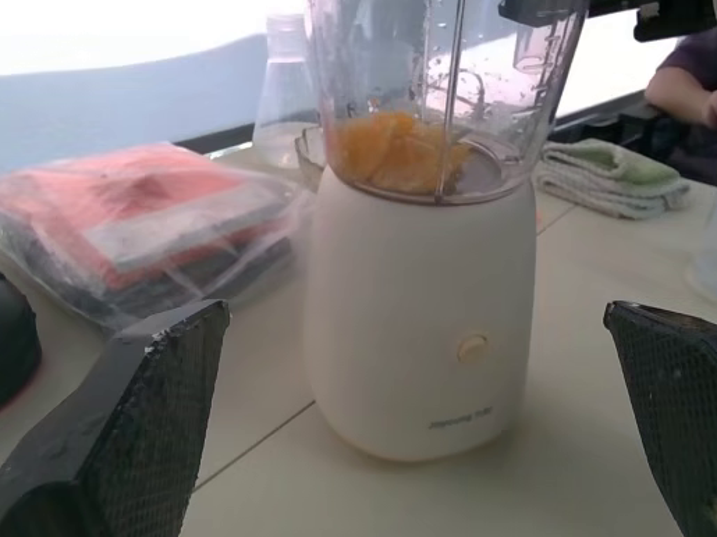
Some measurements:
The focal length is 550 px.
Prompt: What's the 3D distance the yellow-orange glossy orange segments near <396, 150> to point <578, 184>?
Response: Close to 42.8 cm.

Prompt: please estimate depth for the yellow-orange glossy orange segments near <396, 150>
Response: That's 23.1 cm.

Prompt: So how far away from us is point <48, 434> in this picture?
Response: The camera is 6.0 cm from point <48, 434>.

